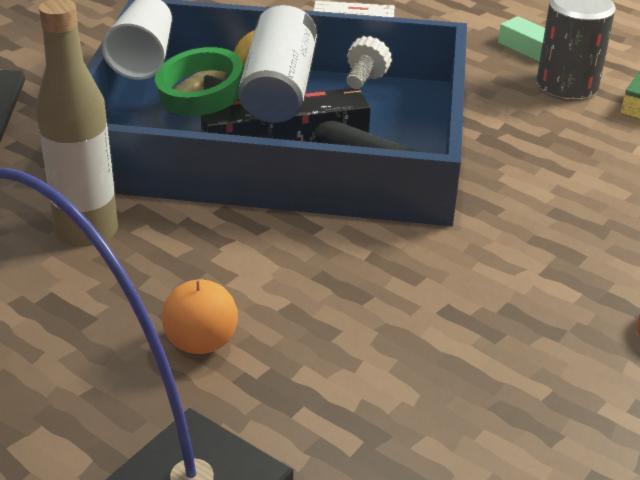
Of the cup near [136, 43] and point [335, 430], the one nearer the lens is point [335, 430].
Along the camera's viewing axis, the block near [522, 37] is 1341 mm out.
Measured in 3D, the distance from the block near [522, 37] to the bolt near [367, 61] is 256 mm.
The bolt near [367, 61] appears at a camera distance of 1191 mm.
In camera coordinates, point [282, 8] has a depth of 1133 mm.
